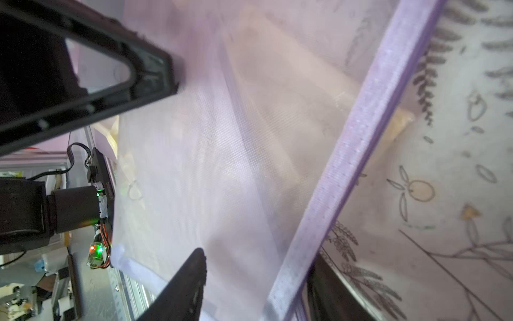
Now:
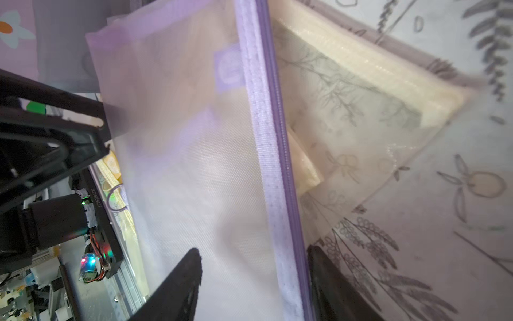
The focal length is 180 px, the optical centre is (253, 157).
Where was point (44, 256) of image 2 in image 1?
[55, 244]
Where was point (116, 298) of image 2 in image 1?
[117, 288]
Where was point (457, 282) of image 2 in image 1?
[401, 273]
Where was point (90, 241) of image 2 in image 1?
[100, 231]
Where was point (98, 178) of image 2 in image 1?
[113, 173]
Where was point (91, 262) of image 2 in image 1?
[99, 250]
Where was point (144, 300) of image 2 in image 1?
[143, 291]
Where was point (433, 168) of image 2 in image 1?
[384, 175]
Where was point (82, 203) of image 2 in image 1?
[97, 195]
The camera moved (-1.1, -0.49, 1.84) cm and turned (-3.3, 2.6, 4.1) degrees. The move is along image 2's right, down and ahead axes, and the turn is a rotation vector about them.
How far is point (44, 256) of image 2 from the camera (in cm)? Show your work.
In image 1: (55, 244)
Lens distortion: small, but non-square pixels can throw off triangulation
Estimated depth: about 49.0 cm
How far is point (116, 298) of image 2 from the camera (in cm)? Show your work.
In image 1: (117, 288)
Lens distortion: small, but non-square pixels can throw off triangulation
Estimated depth: about 27.8 cm
